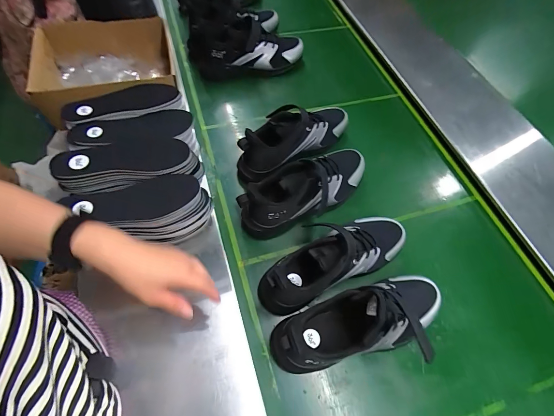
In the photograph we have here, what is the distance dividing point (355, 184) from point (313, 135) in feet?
0.433

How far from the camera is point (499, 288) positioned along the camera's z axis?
1.761ft

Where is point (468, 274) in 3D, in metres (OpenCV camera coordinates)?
(0.376, 0.131, 0.549)

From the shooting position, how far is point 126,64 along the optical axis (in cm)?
63.0

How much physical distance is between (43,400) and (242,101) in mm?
725

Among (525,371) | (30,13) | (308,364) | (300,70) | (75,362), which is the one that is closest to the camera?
(75,362)

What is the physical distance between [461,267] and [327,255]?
12.44 inches

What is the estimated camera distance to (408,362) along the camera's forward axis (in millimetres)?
452

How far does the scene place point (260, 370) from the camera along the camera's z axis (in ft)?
1.432

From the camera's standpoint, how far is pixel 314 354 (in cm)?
37.1

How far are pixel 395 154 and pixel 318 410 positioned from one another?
1.868 feet

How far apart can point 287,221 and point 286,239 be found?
0.095m

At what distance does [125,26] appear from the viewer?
2.100 feet

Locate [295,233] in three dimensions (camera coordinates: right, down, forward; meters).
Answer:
(0.039, 0.054, 0.591)

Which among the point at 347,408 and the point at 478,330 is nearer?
the point at 347,408

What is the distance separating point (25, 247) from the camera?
294 mm

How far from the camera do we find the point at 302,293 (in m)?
0.414

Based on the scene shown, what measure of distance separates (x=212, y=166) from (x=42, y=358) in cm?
43.5

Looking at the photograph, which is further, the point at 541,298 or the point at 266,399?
the point at 541,298

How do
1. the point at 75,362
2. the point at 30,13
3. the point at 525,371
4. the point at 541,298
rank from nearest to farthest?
the point at 75,362 < the point at 525,371 < the point at 541,298 < the point at 30,13

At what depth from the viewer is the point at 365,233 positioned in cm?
48.9

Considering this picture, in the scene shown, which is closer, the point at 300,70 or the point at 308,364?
the point at 308,364

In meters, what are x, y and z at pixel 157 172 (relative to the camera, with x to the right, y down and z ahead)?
(-0.191, -0.056, 0.448)
